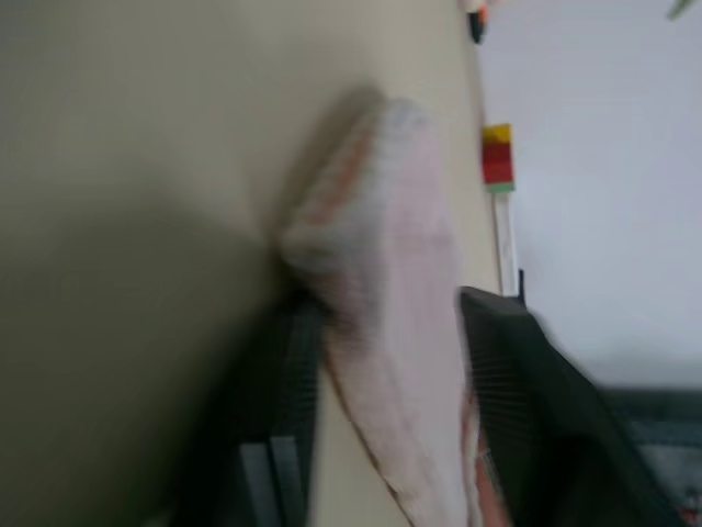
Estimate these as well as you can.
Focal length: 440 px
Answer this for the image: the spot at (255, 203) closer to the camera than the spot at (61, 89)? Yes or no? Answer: No.
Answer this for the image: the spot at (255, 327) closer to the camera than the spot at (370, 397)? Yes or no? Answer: Yes.
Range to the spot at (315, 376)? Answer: ~77 mm.
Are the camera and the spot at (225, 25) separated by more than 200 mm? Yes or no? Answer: No.
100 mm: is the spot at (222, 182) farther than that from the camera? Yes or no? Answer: No.
